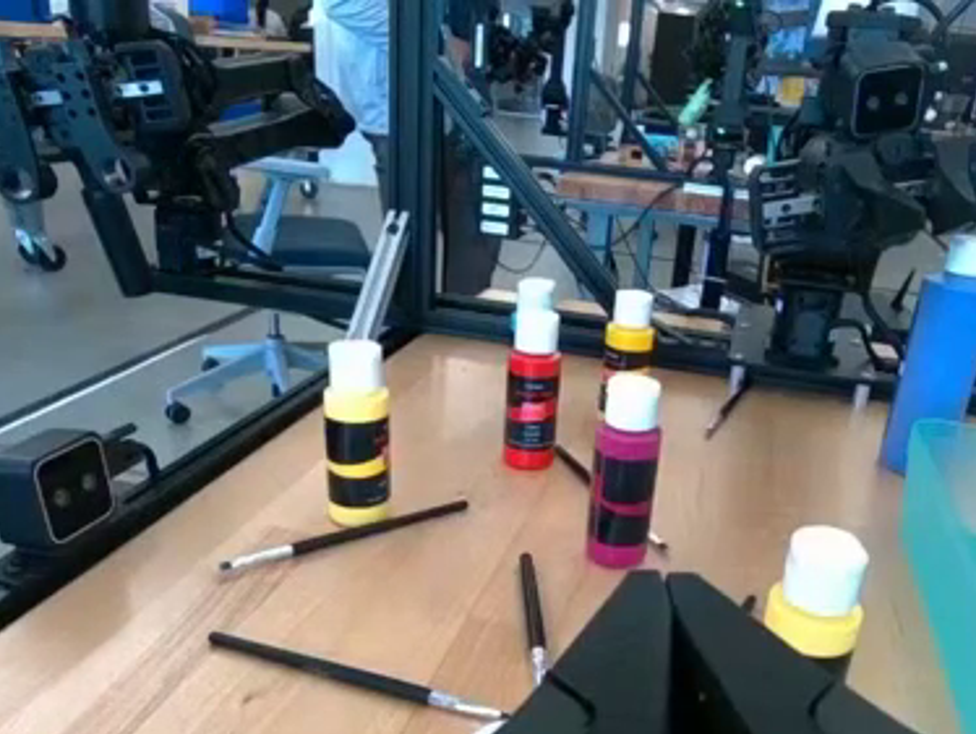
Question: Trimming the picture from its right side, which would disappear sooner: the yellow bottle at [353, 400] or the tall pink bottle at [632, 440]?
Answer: the tall pink bottle

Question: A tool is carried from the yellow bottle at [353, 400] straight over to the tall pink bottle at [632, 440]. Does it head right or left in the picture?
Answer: right

